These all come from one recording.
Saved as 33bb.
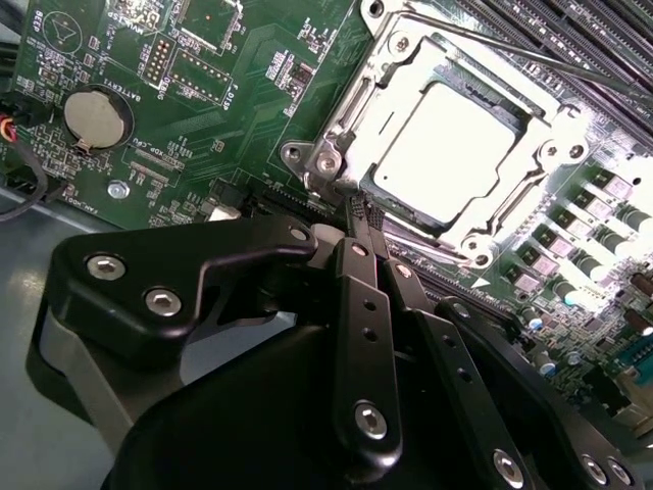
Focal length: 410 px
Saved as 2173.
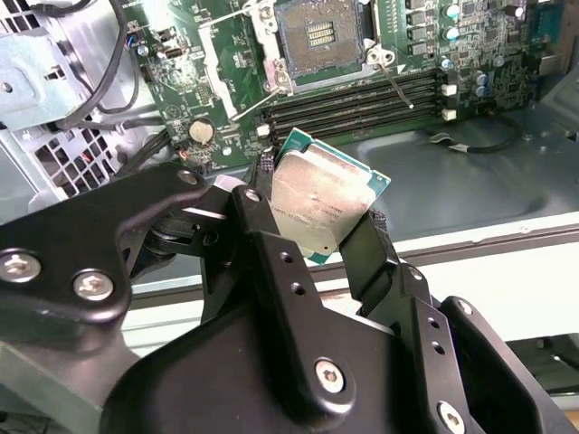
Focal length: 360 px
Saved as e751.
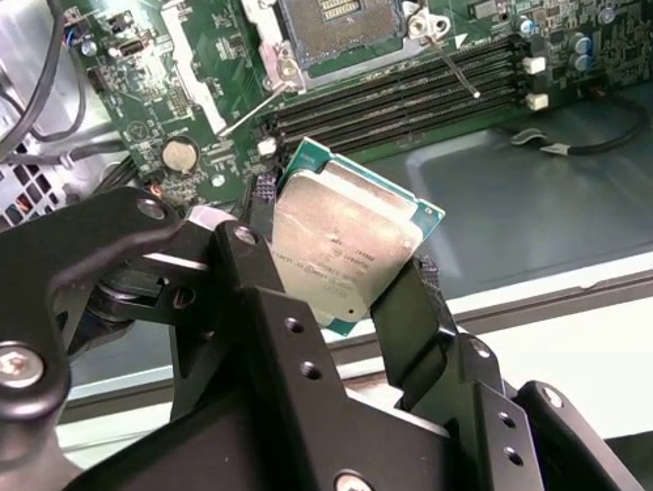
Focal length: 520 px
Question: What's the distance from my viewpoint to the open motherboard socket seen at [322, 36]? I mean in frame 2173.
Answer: 26.2 cm

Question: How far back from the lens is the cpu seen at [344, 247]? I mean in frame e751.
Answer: 15.3 cm

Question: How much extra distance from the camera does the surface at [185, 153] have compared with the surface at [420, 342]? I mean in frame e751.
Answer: 17.0 cm

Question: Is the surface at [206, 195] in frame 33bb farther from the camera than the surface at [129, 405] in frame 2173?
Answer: yes

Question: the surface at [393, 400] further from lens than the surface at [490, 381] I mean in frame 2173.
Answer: no

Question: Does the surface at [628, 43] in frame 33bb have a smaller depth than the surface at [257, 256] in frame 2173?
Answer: no

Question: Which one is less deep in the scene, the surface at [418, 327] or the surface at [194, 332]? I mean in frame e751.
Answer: the surface at [194, 332]

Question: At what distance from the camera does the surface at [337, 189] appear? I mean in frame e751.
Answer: 14.7 cm

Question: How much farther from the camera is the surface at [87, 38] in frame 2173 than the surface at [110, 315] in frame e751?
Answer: 17.8 cm

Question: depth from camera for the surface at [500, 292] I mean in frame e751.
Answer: 18.6 cm

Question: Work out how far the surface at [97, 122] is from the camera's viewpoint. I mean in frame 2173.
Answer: 31.4 cm

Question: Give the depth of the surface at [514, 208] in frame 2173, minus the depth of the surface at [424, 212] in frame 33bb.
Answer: 5.1 cm

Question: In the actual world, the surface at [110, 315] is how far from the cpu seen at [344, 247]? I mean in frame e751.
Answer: 7.2 cm

